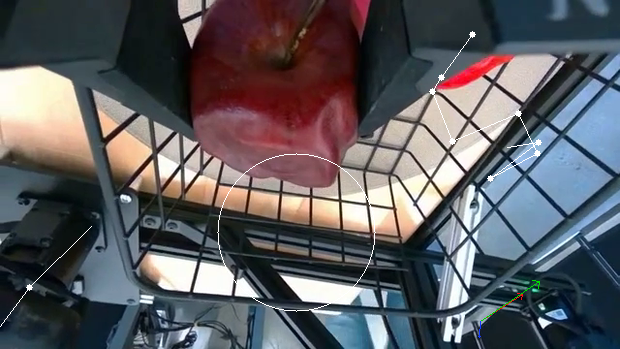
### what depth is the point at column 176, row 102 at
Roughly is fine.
In this image, the depth of the point at column 176, row 102 is roughly 9cm.

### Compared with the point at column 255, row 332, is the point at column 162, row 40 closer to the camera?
yes

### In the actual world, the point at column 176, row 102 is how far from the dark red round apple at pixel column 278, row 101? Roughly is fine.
The point at column 176, row 102 and the dark red round apple at pixel column 278, row 101 are 3cm apart.

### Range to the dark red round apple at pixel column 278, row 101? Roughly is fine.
The scene depth at the dark red round apple at pixel column 278, row 101 is 8cm.

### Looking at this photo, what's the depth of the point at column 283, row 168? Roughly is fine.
The camera's distance to the point at column 283, row 168 comes out to 10cm.

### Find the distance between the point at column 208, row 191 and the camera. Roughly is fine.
The point at column 208, row 191 appears at a camera distance of 31cm.

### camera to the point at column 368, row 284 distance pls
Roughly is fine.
Along the camera's viewing axis, the point at column 368, row 284 is 39cm out.

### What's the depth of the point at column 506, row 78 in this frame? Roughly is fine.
The scene depth at the point at column 506, row 78 is 24cm.

